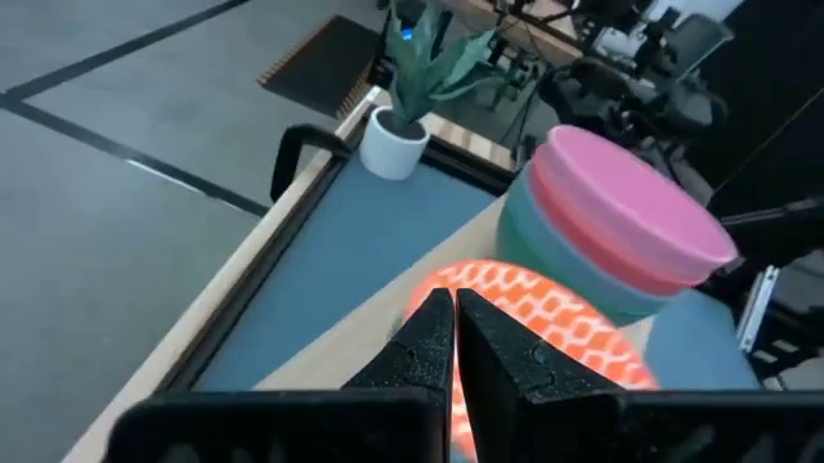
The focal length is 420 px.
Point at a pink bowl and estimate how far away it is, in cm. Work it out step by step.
Pixel: (631, 206)
Edges: (542, 145), (715, 268)
Size in the image = sqrt((715 - 542)**2 + (268 - 145)**2) = 212 px
Real size ~ 13.5 cm
Depth = focal length * real size / size in the image = 420 * 13.5 / 212 = 26.7 cm
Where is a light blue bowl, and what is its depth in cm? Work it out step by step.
Pixel: (531, 243)
Edges: (504, 210), (636, 319)
Size in the image = sqrt((636 - 504)**2 + (319 - 210)**2) = 171 px
Real size ~ 12.2 cm
Depth = focal length * real size / size in the image = 420 * 12.2 / 171 = 30.0 cm
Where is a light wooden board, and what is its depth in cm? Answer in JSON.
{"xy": [178, 341], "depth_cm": 37.4}
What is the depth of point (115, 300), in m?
1.113
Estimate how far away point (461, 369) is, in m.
0.094
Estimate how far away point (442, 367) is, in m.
0.065
